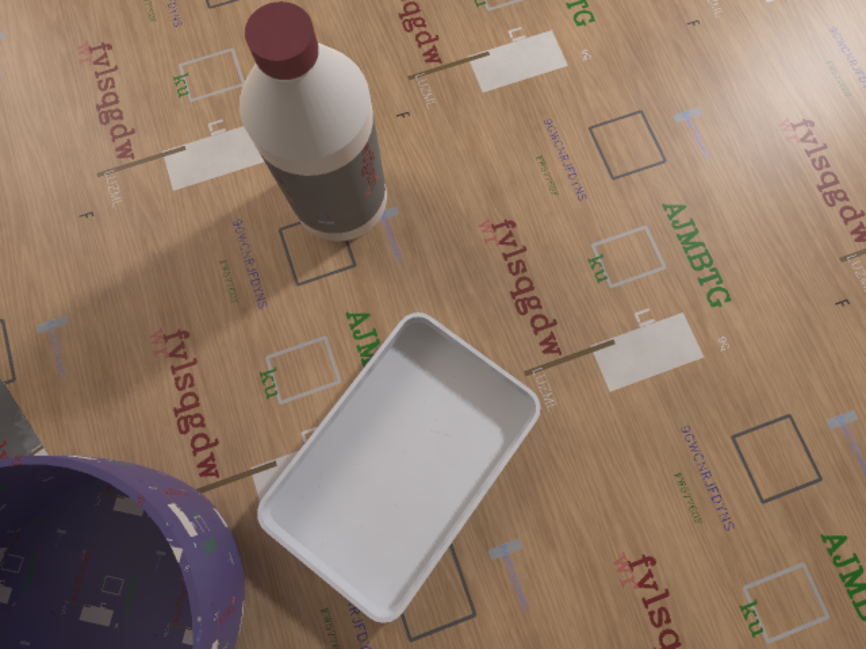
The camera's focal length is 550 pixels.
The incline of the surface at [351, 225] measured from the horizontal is 90°.
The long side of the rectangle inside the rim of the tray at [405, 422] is 162 millimeters.
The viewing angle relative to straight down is 12°.
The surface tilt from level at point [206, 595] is 89°.
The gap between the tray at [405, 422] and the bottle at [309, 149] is 73 millimeters.
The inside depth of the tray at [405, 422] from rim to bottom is 18 millimeters.
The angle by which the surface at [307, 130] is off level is 57°.
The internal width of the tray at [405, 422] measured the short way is 103 millimeters.
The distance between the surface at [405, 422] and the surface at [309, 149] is 182 millimeters.
